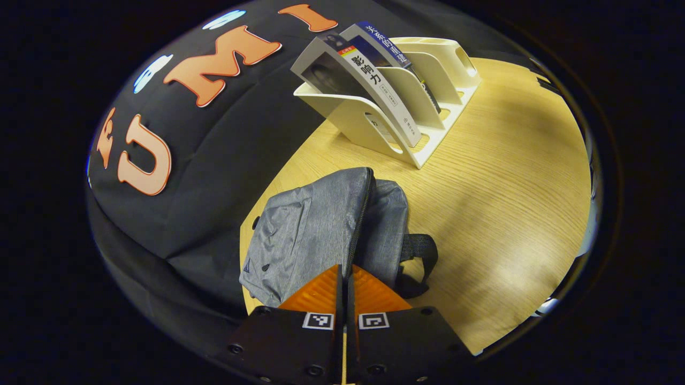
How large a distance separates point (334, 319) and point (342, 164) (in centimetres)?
34.8

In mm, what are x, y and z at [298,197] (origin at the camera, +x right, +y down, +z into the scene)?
(-87, 2, 343)

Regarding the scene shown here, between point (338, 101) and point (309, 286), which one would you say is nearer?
point (309, 286)

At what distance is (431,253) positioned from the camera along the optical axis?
160 mm

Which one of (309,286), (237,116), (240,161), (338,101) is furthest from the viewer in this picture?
(240,161)

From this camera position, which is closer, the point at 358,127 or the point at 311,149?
the point at 358,127

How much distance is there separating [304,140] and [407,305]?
0.666 m

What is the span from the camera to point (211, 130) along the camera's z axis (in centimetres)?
40.4

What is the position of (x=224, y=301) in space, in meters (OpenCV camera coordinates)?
(-0.610, 0.624, 0.566)

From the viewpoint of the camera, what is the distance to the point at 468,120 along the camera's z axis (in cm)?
20.4

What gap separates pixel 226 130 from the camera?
43.7 centimetres

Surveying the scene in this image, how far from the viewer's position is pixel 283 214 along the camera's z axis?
0.348 m

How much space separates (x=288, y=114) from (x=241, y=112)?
0.573ft

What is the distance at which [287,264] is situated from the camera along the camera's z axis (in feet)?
0.853

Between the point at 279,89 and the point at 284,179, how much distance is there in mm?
378

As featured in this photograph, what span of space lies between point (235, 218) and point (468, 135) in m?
0.819

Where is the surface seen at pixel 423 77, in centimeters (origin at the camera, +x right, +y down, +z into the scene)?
(15.3, -25.1, 21.5)

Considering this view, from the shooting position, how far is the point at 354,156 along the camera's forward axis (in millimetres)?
372

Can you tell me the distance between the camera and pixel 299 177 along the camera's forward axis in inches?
19.35

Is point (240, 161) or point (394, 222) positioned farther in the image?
point (240, 161)

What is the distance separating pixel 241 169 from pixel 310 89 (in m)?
0.418

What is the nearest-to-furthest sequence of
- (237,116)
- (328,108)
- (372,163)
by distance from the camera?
1. (328,108)
2. (372,163)
3. (237,116)

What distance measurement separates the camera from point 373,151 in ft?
1.100
